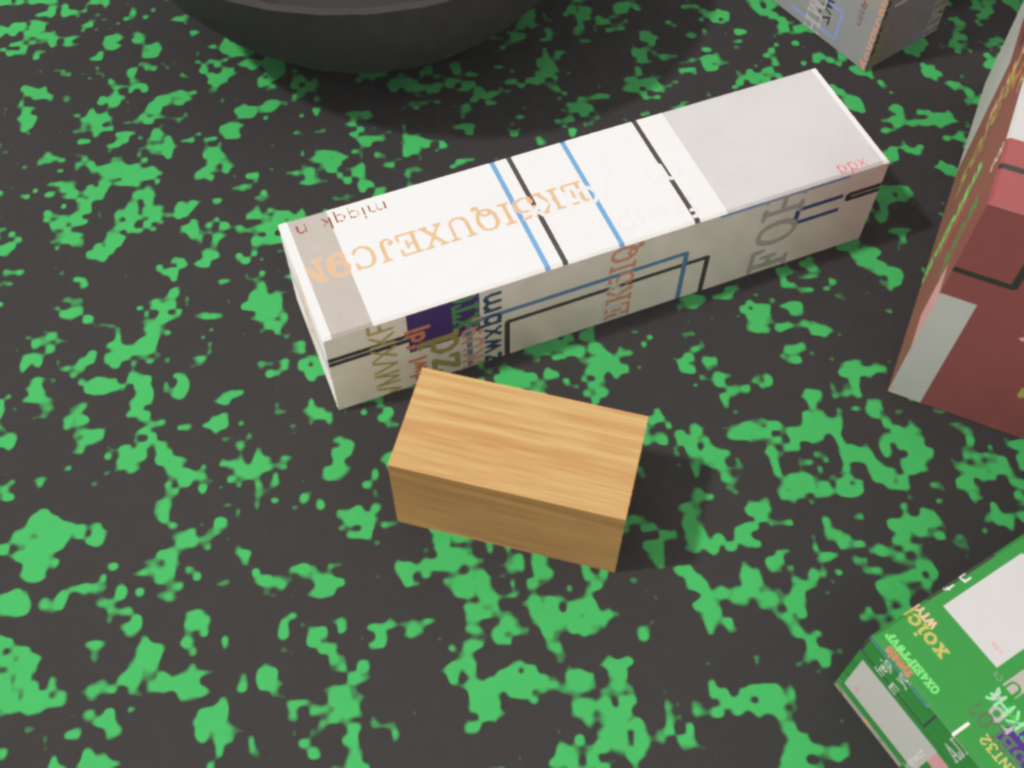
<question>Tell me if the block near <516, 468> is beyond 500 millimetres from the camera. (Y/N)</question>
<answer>N</answer>
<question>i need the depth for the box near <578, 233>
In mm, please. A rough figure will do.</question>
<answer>326 millimetres</answer>
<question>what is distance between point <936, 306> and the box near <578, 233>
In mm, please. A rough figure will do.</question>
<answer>100 millimetres</answer>
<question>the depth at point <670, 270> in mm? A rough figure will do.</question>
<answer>345 millimetres</answer>
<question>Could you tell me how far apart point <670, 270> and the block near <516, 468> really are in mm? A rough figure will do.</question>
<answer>92 millimetres</answer>
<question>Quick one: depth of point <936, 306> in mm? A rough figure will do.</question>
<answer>305 millimetres</answer>
